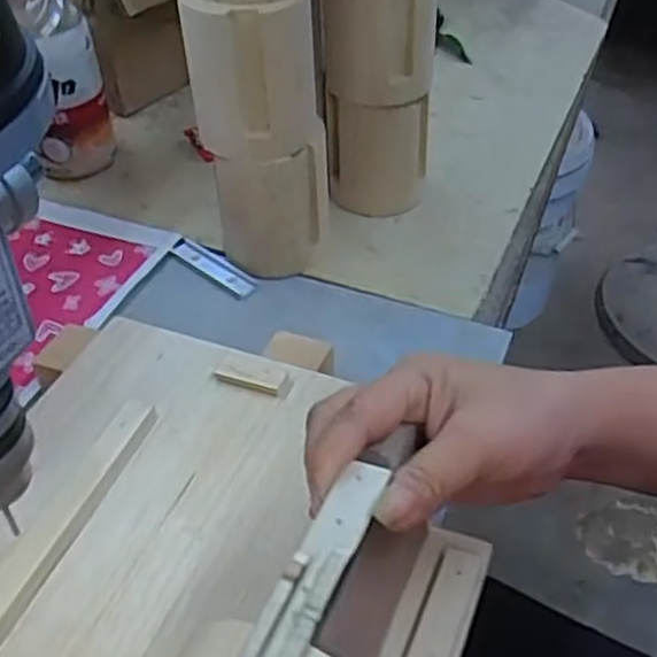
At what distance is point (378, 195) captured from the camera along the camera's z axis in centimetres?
63.3

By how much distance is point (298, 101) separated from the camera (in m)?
0.519

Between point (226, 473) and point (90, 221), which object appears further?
point (90, 221)

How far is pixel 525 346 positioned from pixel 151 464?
117.9 centimetres

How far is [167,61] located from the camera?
28.25 inches

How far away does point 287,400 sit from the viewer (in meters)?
0.463

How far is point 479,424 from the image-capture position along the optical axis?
0.992 ft

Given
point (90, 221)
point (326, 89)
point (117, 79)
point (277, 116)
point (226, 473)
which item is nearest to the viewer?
point (226, 473)

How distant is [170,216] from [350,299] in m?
0.174

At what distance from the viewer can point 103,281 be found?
590 mm

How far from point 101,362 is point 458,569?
25.1 centimetres

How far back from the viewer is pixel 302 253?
0.575 meters

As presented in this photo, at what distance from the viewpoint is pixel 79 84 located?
24.74 inches

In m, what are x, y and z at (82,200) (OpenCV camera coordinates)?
(-0.199, -0.105, 0.662)

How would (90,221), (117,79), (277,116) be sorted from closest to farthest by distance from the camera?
(277,116) < (90,221) < (117,79)

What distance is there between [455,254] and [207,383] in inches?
8.97

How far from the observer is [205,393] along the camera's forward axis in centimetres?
47.0

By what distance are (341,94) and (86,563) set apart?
34.1cm

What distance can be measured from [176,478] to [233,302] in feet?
0.568

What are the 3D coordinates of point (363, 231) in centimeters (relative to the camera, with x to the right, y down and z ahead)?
(2.7, -7.5, 62.0)

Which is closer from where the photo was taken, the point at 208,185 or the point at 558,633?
the point at 558,633

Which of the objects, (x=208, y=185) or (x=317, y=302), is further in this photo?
(x=208, y=185)

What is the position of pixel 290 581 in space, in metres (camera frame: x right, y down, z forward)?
(-0.012, 0.081, 0.270)
